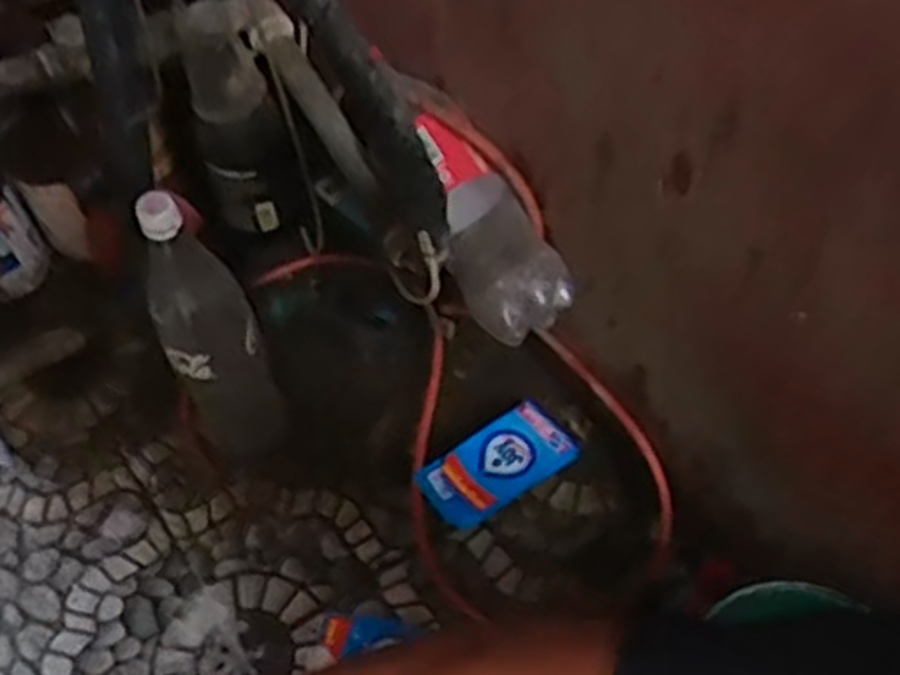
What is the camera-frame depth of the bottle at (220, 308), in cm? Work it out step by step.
Edge pixels: (150, 190), (258, 457)
Actual size across the line of sight ≈ 26.6 cm
Size in the image = √((258 − 150)² + (457 − 190)²) = 288 px
Focal length ≈ 1000 px
Distance = focal length × actual size ÷ size in the image = 1000 × 26.6 ÷ 288 = 92.4 cm
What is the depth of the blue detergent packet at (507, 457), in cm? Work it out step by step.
Edge pixels: (433, 509), (560, 425)
Actual size across the line of sight ≈ 15.5 cm
Size in the image = √((560 − 433)² + (509 − 425)²) = 152 px
Distance = focal length × actual size ÷ size in the image = 1000 × 15.5 ÷ 152 = 102.0 cm
